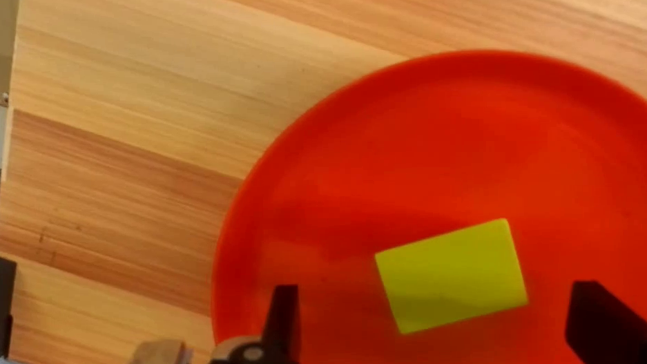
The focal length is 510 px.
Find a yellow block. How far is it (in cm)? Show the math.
Location: (451, 276)
Edge pixels: (386, 294), (518, 260)
Size in pixels = sqrt((518 - 386)^2 + (294 - 260)^2) = 136 px
Actual size: about 5.0 cm
Distance from the camera = focal length * actual size / size in pixels = 510 * 5.0 / 136 = 18.8 cm
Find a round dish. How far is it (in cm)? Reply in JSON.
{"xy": [496, 156], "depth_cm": 18.7}
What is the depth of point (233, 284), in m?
0.201
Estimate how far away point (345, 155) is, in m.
0.191
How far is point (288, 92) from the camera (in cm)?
19.0
